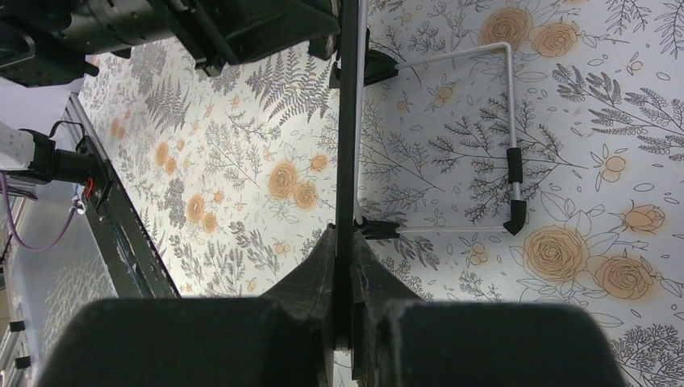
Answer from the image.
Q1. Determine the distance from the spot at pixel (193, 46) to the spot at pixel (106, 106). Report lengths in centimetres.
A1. The spot at pixel (193, 46) and the spot at pixel (106, 106) sit about 64.2 centimetres from each other.

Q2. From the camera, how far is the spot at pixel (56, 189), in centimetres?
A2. From the lens, the spot at pixel (56, 189) is about 82.4 centimetres away.

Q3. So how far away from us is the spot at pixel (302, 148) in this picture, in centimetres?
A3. Seen from the camera, the spot at pixel (302, 148) lies at a depth of 39.1 centimetres.

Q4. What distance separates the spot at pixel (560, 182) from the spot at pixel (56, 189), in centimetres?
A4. From the spot at pixel (560, 182) to the spot at pixel (56, 189) it is 101.9 centimetres.

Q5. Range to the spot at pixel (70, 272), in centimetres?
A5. From the viewpoint of this photo, the spot at pixel (70, 272) is 71.3 centimetres away.

